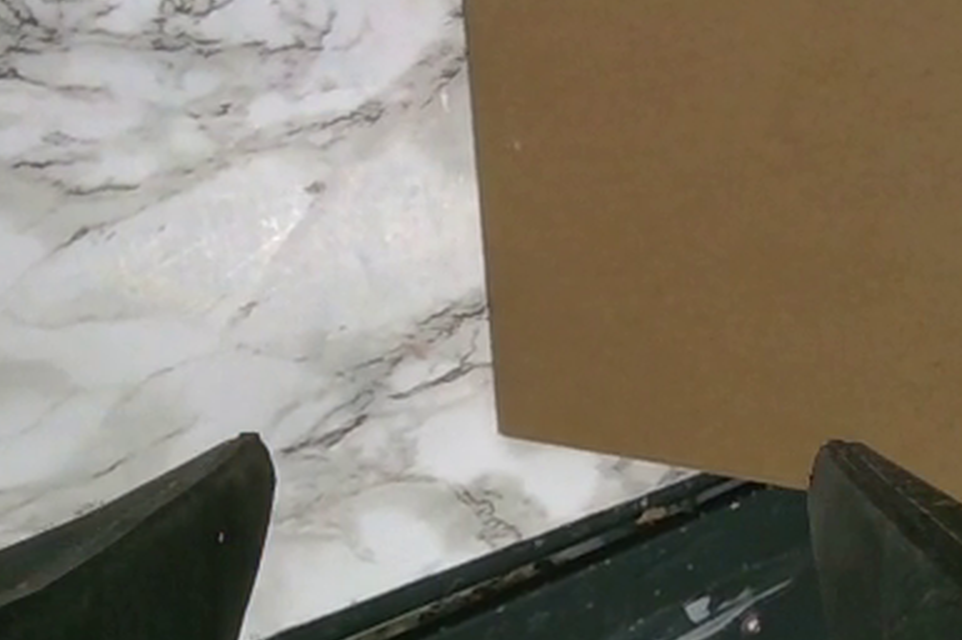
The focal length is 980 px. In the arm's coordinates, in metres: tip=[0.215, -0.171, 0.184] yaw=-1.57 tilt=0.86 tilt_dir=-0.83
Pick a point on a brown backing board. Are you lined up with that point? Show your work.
Brown backing board: at (925, 78)
Going straight down, the gripper lands at: (169, 255)
Offset right in the picture ≈ 0.159 m
Offset up in the picture ≈ 0.047 m
Picture right, in the arm's axes = (cos(yaw), sin(yaw)) = (cos(-1.57), sin(-1.57)) = (0.001, -1.000)
Picture up, in the arm's axes = (-sin(yaw), cos(yaw)) = (1.000, 0.001)
Move = offset right × picture right + offset up × picture up = 0.159 × (0.001, -1.000) + 0.047 × (1.000, 0.001) = (0.047, -0.159) m
Target = tip + move = (0.215, -0.171) + (0.047, -0.159) = (0.262, -0.330) m
Length of the move = √(0.047² + (-0.159)²) = 0.166 m
Lined up (within 0.02 m)? 0.166 ≥ 0.02, so no
